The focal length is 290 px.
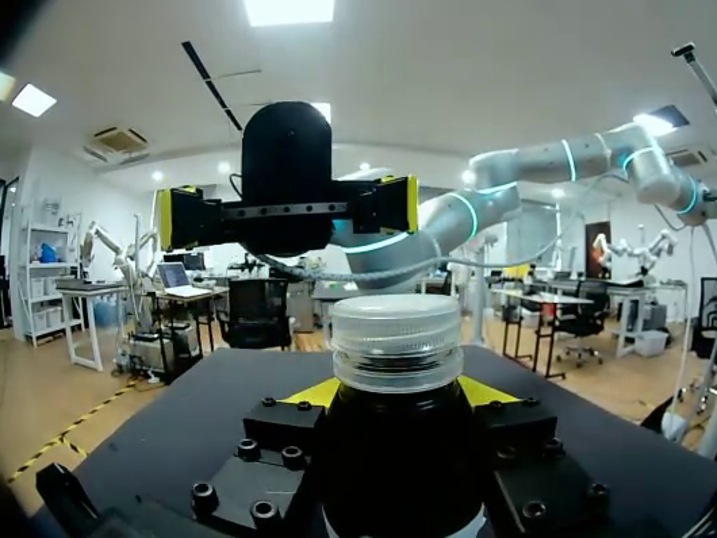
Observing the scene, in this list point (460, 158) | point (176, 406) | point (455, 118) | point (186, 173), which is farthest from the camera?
point (186, 173)

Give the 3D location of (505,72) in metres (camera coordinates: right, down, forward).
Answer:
(1.108, -1.580, 1.656)

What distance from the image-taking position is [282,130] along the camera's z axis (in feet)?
0.71

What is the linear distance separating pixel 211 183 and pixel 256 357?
510.6 centimetres

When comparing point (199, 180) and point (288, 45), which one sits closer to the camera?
point (288, 45)

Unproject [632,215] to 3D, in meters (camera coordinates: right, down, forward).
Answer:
(5.293, -1.063, 3.607)

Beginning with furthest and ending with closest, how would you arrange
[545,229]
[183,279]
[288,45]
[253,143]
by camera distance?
[545,229]
[183,279]
[288,45]
[253,143]

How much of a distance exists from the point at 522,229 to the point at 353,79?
400.0 cm

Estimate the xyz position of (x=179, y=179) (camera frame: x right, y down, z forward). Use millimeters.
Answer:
(-3241, -1559, 4210)

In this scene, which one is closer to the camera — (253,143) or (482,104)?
(253,143)

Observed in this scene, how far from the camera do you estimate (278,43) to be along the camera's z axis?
1.51 metres

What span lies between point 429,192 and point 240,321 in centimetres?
368.6

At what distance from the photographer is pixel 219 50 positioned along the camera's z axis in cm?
146.5

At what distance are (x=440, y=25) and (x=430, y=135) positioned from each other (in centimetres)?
180.9

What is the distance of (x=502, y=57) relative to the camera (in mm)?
1487

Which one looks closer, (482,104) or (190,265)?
(482,104)

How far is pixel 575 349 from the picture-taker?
8.250 feet

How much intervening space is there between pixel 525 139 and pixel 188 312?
4933 mm

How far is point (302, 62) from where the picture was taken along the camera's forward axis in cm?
177.2

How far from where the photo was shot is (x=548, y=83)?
1.62 metres

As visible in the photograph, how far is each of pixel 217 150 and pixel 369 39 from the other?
2.65 m

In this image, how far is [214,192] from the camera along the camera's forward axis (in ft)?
15.50

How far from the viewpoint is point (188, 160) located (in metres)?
3.43
